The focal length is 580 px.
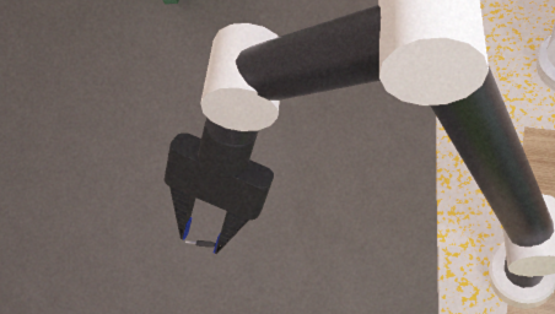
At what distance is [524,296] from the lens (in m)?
0.80

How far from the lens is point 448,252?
35.26 inches

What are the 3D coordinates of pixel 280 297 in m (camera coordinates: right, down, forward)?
(0.016, 0.457, 1.928)

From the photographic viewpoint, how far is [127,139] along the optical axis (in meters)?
2.44

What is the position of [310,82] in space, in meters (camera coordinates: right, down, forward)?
(0.029, -0.064, 0.498)

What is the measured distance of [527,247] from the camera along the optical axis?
0.67 meters

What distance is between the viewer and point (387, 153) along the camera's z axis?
209.4 cm

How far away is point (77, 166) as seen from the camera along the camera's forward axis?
2.43m

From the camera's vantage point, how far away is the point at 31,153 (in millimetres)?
2527

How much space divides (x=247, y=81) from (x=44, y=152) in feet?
7.06

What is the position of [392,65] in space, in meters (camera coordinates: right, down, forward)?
(0.079, -0.063, 0.389)

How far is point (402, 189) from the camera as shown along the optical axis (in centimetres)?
200.6

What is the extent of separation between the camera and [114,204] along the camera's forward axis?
229.1 cm
